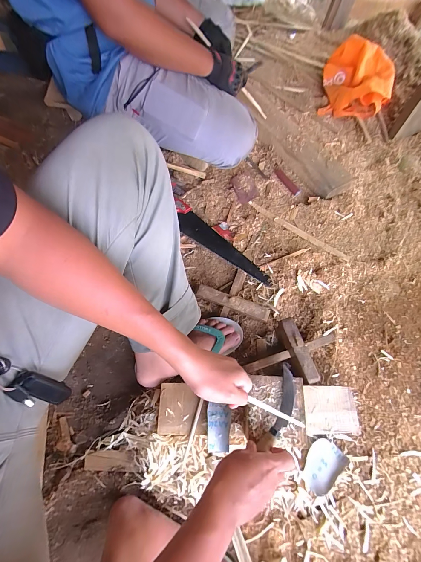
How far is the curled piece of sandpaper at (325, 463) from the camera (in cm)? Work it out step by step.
Opposite edges: (336, 446), (306, 490)
True span: about 10.8 cm
Span in the image = sqrt((336 - 306)^2 + (490 - 446)^2) = 53 px
Focal length: about 250 px
Distance = focal length * true span / span in the image = 250 * 10.8 / 53 = 50.9 cm
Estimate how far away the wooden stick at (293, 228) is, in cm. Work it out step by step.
Opposite edges: (249, 204), (350, 261)
True span: about 35.3 cm
Span in the image = sqrt((350 - 249)^2 + (261 - 204)^2) = 116 px
Distance = focal length * true span / span in the image = 250 * 35.3 / 116 = 76.1 cm
